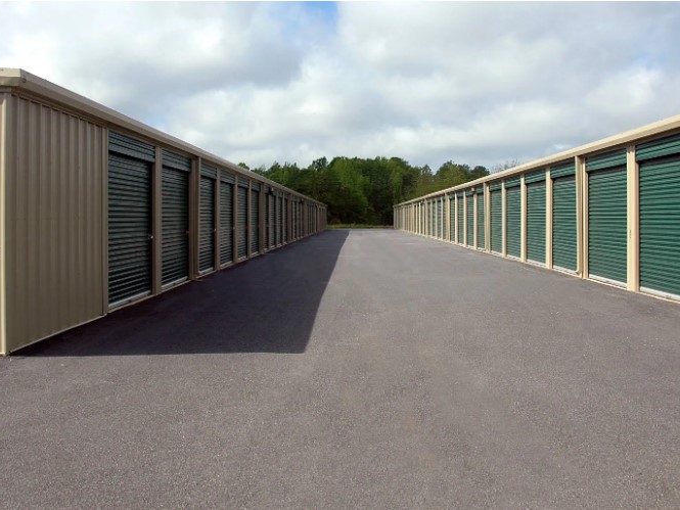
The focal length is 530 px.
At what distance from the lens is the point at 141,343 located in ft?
22.4

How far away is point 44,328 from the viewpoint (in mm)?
7058

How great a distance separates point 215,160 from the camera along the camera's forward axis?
1504 centimetres

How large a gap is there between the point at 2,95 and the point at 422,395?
5861 mm

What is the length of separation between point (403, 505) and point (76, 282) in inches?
252

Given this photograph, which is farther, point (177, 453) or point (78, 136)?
point (78, 136)

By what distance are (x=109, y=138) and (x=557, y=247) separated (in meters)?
12.5

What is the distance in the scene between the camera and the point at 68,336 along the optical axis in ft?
23.8

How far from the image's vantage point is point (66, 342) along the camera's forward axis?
6.91 meters

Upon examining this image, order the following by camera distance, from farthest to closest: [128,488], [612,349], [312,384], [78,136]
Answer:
[78,136] → [612,349] → [312,384] → [128,488]

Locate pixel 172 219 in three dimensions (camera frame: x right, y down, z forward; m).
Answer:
(-3.86, -0.82, 12.32)

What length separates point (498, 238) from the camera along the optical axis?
22058mm

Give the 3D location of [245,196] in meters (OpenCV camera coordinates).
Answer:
(-3.54, -2.20, 20.10)

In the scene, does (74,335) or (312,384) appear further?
(74,335)

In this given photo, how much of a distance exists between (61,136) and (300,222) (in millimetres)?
31037

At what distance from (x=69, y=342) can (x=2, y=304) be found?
3.07ft

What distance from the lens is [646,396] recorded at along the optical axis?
15.4 ft

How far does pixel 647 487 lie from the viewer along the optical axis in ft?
10.4

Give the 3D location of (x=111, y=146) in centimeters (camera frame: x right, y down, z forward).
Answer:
(-382, -182, 899)

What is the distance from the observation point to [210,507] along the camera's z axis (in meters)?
3.00

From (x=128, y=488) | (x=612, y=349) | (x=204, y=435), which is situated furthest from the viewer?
(x=612, y=349)

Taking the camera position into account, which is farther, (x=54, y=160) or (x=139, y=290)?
(x=139, y=290)

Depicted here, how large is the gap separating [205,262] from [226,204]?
2.86 metres
